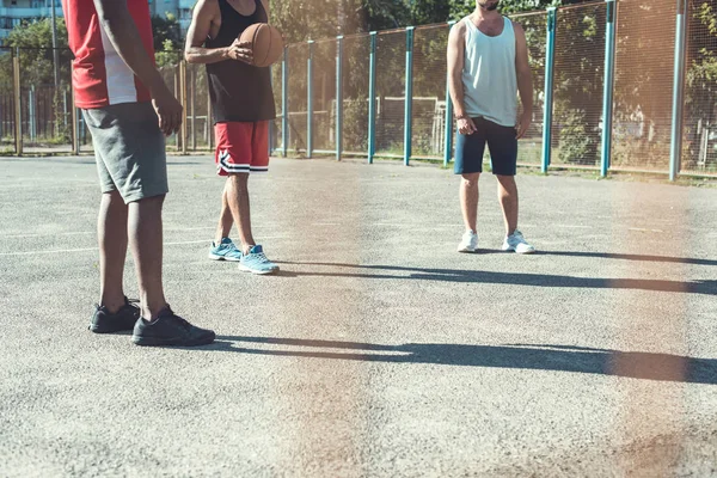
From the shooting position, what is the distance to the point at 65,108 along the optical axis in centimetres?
2877

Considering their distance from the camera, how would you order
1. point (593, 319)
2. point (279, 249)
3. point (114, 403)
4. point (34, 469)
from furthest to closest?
point (279, 249) → point (593, 319) → point (114, 403) → point (34, 469)

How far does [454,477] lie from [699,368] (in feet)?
5.18

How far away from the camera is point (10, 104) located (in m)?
30.0

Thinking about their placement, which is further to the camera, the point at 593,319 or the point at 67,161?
the point at 67,161

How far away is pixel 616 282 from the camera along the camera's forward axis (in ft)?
19.3

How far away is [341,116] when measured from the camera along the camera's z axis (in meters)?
22.8

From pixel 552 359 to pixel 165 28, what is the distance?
74.2m

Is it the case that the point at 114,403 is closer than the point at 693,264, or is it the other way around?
the point at 114,403

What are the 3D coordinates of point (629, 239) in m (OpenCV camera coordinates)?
(2.05, 0.00, 7.88)

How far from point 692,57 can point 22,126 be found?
1690 cm

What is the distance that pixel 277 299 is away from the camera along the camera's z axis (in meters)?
5.27

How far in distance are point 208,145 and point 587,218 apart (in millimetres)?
20844

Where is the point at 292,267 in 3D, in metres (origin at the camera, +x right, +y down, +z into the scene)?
(-0.41, 0.17, 6.45)

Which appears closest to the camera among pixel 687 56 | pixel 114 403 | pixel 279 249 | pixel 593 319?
pixel 114 403

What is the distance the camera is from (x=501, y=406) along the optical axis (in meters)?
3.29

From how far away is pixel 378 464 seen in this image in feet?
8.92

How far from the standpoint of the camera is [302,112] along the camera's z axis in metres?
24.4

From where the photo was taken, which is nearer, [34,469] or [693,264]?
[34,469]

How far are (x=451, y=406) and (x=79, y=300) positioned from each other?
259cm

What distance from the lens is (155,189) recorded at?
4.18 m

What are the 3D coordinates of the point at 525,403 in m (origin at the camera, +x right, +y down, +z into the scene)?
(0.53, 0.53, 3.34)

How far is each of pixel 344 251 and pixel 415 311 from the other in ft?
7.28
